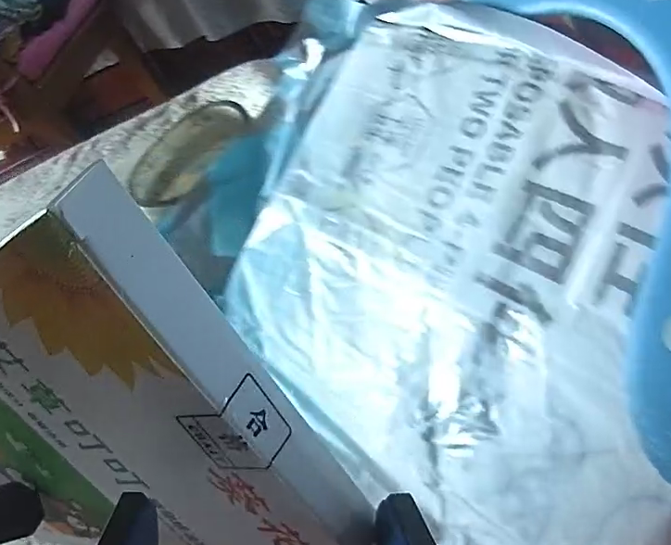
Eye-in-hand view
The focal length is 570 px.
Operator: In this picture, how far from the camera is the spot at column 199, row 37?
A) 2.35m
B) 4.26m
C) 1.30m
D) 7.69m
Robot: C)
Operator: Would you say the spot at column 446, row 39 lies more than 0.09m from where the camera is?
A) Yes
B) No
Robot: A)
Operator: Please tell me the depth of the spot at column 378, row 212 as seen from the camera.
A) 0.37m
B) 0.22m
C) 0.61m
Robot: B)
